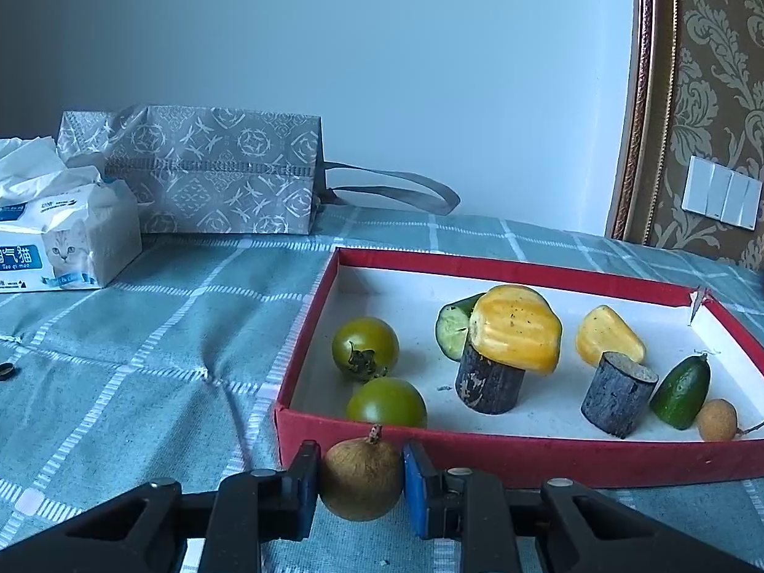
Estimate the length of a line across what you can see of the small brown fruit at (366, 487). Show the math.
Physical size ≈ 2.5 cm
Edges: (344, 441), (380, 516)
Apparent size = sqrt((380 - 344)^2 + (516 - 441)^2) = 83 px
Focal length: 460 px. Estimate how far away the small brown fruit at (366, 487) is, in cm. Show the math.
Distance from the camera = focal length * physical size / apparent size = 460 * 2.5 / 83 = 13.9 cm
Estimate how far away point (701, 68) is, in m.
0.458
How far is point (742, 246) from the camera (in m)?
0.583
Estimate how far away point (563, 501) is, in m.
0.083
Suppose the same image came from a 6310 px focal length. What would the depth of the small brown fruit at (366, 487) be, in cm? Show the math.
Distance from the camera = focal length * physical size / apparent size = 6310 * 2.5 / 83 = 190.1 cm
